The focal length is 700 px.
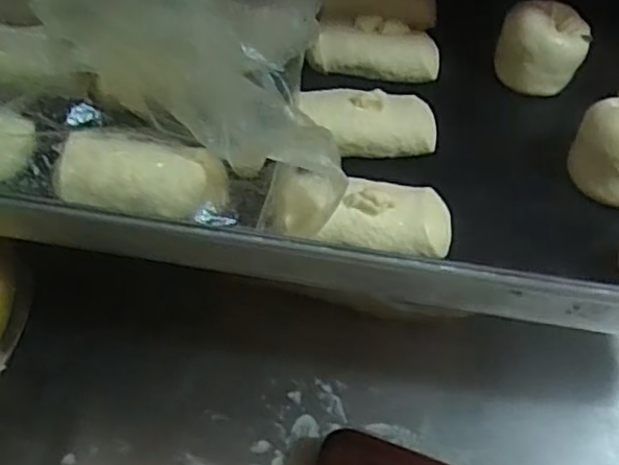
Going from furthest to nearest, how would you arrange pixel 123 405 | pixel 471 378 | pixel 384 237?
pixel 471 378, pixel 123 405, pixel 384 237

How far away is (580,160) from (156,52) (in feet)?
0.852

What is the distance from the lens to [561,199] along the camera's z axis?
1.406ft

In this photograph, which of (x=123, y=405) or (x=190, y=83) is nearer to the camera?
(x=190, y=83)

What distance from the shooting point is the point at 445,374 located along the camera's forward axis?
17.85 inches

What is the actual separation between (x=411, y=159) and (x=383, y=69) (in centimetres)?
8.5

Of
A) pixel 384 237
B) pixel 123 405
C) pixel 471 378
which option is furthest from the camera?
pixel 471 378

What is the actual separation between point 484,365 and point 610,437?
0.086 m

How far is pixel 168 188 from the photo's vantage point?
376 mm

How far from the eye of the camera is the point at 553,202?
428 mm

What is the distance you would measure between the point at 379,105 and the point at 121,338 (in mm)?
212

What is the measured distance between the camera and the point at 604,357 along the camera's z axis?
1.567ft

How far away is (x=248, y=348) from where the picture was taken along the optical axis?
449mm

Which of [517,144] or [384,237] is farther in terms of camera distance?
[517,144]

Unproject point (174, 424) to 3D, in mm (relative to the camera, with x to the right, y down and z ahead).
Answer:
(-80, 115, 414)

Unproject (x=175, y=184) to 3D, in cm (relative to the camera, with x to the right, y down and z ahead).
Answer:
(-7.2, -2.6, 37.7)

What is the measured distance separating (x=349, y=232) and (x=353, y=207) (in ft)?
0.044

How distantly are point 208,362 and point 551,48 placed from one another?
1.019 feet

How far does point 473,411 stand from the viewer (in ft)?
1.444

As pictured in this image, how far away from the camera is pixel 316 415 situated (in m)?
0.429

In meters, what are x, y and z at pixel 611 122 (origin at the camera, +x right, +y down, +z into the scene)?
(0.177, -0.064, 0.409)

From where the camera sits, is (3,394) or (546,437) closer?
(3,394)

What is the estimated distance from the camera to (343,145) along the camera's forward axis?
0.428 metres
